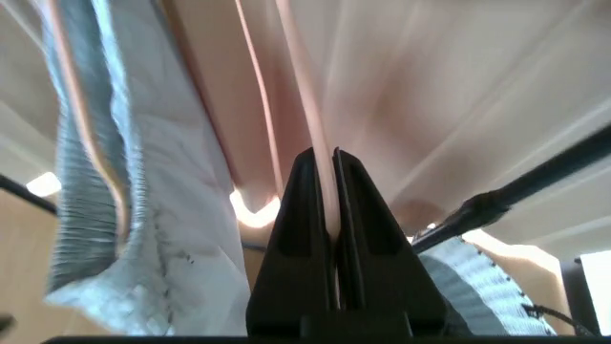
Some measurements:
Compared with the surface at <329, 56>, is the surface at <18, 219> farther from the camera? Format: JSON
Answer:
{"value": true}
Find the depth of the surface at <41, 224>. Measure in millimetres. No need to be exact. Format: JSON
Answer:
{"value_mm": 1041}
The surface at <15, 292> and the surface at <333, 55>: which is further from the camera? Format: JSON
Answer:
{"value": "surface at <15, 292>"}
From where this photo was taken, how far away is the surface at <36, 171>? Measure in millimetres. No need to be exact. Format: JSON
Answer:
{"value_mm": 925}
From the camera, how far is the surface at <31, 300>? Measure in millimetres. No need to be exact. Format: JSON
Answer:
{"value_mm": 967}
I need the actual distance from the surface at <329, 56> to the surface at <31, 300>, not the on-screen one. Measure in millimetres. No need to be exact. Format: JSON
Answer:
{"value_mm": 1165}
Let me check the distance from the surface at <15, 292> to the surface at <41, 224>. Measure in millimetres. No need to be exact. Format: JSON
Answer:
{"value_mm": 218}
